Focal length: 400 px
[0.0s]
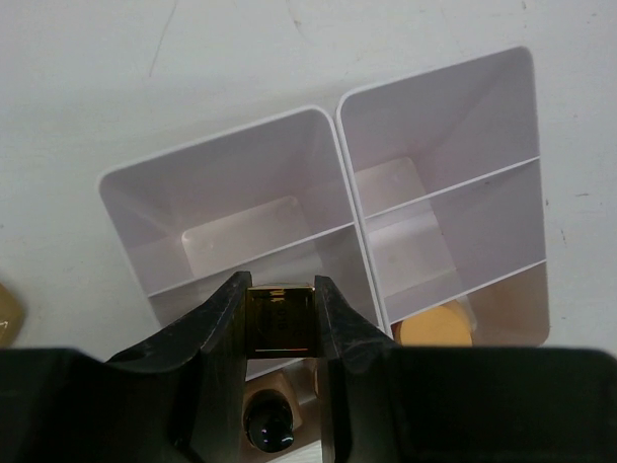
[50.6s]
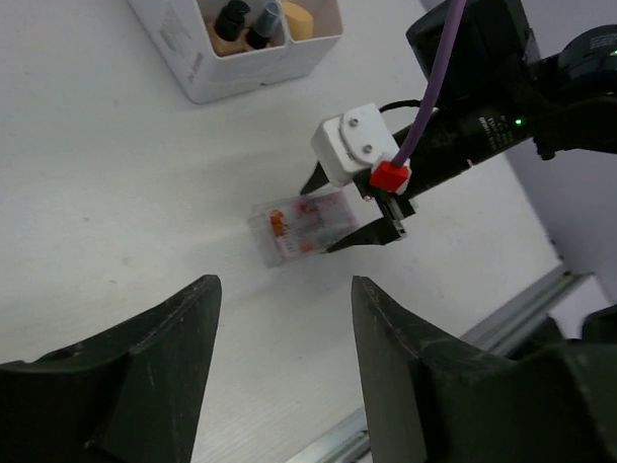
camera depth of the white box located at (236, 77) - 39.8 cm.
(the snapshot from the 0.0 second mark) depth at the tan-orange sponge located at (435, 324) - 20.8 cm.
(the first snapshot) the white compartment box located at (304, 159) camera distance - 19.9 cm.
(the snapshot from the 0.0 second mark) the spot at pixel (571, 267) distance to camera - 30.6 cm.
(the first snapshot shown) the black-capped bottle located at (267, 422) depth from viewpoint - 17.2 cm.
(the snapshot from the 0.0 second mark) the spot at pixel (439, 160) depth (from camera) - 27.1 cm.
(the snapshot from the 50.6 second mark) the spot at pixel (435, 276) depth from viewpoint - 50.0 cm.
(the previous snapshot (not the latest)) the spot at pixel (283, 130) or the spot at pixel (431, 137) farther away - The spot at pixel (431, 137).
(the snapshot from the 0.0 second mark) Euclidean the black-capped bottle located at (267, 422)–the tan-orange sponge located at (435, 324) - 9.8 cm.
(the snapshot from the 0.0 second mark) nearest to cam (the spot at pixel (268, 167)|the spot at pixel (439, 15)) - The spot at pixel (268, 167).
